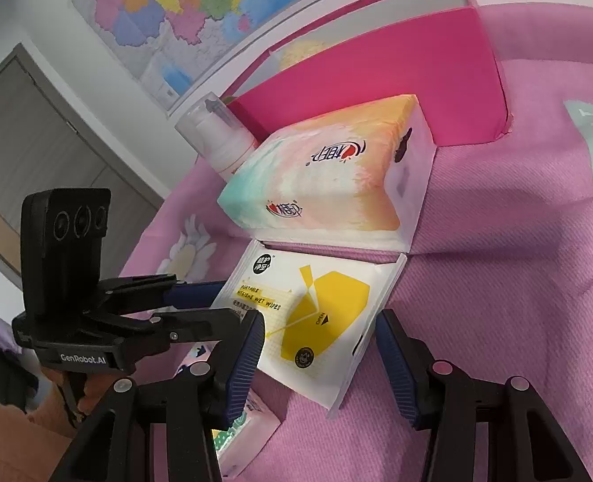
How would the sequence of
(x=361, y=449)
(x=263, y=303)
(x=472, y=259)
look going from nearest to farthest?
(x=361, y=449)
(x=472, y=259)
(x=263, y=303)

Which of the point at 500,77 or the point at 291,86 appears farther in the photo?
the point at 291,86

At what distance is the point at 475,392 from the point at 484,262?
65mm

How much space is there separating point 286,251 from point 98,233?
150mm

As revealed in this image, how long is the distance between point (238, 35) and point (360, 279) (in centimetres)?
47.3

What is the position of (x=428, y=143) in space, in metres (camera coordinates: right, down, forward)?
(0.083, -0.063, 0.151)

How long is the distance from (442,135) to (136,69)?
0.831 m

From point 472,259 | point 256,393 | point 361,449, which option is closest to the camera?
point 361,449

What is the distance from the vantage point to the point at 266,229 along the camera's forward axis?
18.4 cm

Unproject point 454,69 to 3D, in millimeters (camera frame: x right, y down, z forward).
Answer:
(83, -94, 108)

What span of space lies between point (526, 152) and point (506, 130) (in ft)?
0.079

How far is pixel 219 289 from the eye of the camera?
0.192 meters

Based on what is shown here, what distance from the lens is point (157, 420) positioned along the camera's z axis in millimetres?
65

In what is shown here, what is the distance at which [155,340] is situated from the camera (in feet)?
0.414

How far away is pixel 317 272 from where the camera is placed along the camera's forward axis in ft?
0.510

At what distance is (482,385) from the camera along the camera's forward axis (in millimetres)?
64

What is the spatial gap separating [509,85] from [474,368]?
223 mm

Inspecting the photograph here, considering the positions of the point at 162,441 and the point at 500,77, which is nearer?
the point at 500,77

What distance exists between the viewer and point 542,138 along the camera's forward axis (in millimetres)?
111

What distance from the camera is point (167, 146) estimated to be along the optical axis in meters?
0.939

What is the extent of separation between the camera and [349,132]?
132mm

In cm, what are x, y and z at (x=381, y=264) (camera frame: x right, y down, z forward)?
(4.4, 1.2, 13.6)

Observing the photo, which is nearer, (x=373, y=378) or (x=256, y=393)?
(x=373, y=378)
